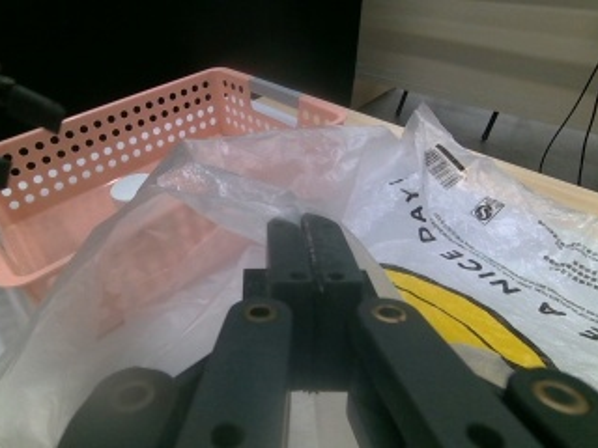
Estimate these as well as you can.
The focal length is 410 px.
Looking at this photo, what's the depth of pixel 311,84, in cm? 128 centimetres
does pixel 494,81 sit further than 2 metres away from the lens no
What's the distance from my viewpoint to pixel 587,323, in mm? 265 millimetres
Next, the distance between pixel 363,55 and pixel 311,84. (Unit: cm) 52 centimetres
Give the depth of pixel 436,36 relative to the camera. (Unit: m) 1.45 metres
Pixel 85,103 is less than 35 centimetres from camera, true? no
